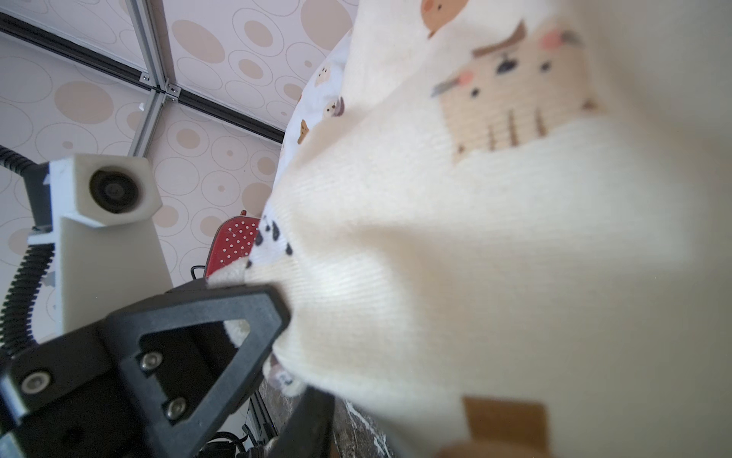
- closer to viewer the spot at pixel 355,359 vs the spot at pixel 311,207: The spot at pixel 355,359
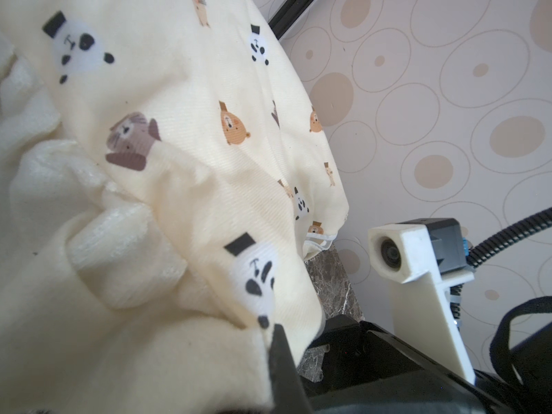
- closer to viewer the spot at pixel 484,201 vs the spot at pixel 244,39: The spot at pixel 244,39
